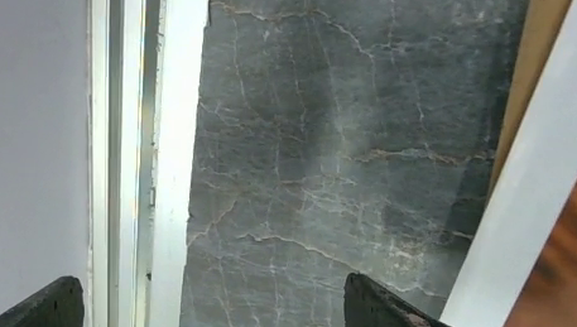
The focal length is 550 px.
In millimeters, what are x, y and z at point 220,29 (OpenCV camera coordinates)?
(-21, -40, 168)

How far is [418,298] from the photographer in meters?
0.170

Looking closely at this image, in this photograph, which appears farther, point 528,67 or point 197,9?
point 197,9

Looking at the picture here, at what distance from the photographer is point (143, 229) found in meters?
0.238

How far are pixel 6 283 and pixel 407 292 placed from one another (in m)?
0.176

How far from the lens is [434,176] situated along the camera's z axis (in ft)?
0.517

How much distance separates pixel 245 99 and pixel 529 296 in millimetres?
98

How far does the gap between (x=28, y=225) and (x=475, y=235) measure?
187mm

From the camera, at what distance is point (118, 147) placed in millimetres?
243

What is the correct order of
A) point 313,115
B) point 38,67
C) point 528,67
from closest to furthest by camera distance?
point 528,67 → point 313,115 → point 38,67

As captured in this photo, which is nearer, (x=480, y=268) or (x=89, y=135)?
(x=480, y=268)

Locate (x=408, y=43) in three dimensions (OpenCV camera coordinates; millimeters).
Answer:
(30, -31, 150)

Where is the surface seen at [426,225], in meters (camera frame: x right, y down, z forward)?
(0.039, 0.018, 0.162)

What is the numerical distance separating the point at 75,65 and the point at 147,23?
61 mm

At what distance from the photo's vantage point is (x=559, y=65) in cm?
13.6

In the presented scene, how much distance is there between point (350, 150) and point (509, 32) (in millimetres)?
50

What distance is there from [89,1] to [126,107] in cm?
5.2

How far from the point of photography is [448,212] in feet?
0.523

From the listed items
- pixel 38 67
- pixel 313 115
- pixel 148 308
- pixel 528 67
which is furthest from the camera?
pixel 148 308

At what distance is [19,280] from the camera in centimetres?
23.9

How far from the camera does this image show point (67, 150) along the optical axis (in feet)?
0.818

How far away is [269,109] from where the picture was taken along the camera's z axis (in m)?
0.170

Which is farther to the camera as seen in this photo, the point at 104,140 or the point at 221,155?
the point at 104,140
